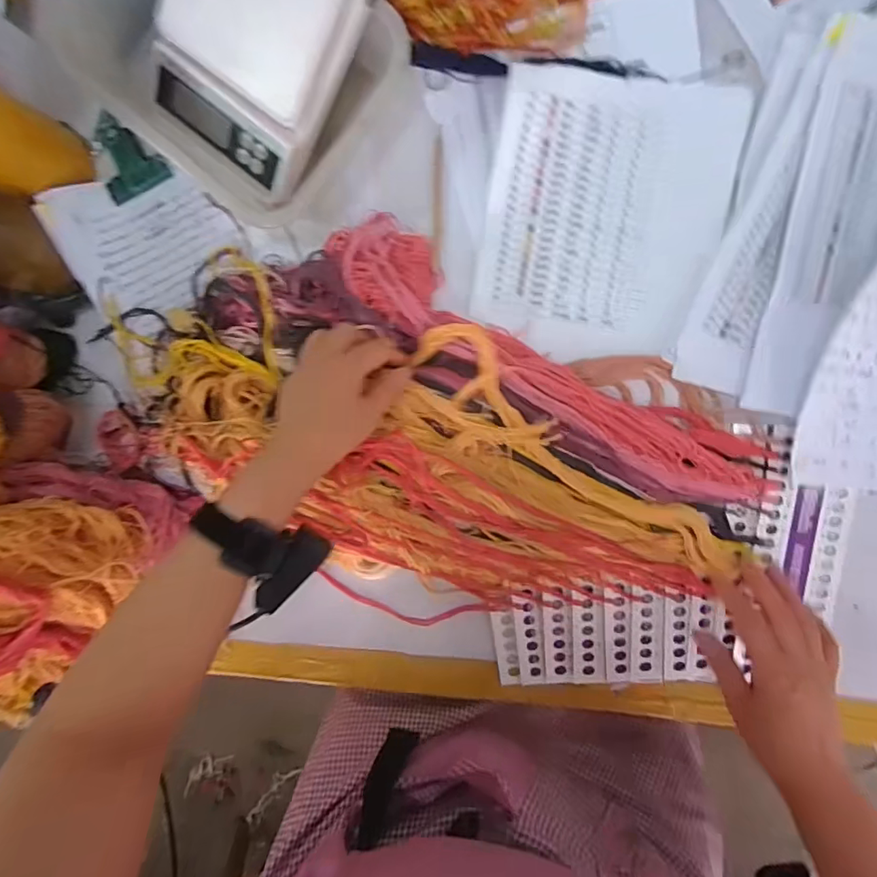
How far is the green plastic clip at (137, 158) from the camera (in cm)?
49.9
